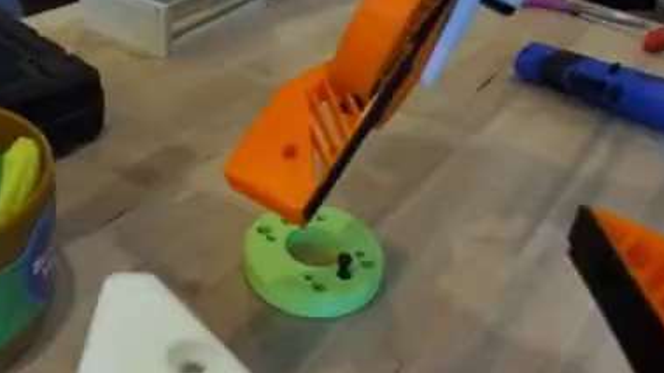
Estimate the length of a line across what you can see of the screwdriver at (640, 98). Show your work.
Real span ≈ 4.2 cm
Edge pixels: (635, 119), (648, 73)
Span in pixels = √((648 - 635)² + (119 - 73)²) = 48 px
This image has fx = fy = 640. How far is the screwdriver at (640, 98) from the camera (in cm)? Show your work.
Distance from the camera = focal length × real span / span in pixels = 640 × 4.2 / 48 = 56.0 cm
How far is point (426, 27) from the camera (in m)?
0.27
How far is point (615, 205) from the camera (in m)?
0.50
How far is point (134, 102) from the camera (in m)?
0.55
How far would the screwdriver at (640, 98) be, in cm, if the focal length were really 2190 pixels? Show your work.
Distance from the camera = focal length × real span / span in pixels = 2190 × 4.2 / 48 = 191.6 cm
